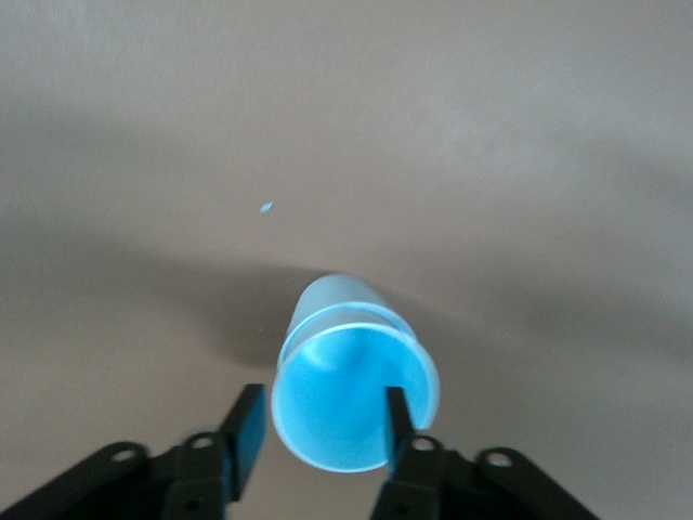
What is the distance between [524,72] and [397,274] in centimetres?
15.8

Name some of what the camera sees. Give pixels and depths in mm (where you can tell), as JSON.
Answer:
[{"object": "inner cup", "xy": [337, 395]}, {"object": "outer cup", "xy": [330, 295], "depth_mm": 243}]

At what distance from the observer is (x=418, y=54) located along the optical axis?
10.31 inches

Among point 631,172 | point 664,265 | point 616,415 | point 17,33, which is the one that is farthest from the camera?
point 616,415

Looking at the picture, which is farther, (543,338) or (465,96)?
(543,338)

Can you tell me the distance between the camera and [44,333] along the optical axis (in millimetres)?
284

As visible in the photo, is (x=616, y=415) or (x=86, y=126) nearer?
(x=86, y=126)

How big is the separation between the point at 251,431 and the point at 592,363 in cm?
30.7

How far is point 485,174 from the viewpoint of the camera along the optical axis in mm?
288

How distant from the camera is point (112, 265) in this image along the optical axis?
10.88 inches

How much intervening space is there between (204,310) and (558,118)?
0.276 m

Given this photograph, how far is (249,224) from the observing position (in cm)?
27.9

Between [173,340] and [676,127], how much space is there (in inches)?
15.19

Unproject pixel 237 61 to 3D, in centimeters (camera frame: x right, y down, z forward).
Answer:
(-6.8, -12.3, 25.1)

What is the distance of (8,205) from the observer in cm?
25.9

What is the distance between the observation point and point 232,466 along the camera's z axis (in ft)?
0.398

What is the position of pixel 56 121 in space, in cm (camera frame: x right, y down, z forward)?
(-17.6, -8.6, 24.9)

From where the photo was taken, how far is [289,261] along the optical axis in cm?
28.9
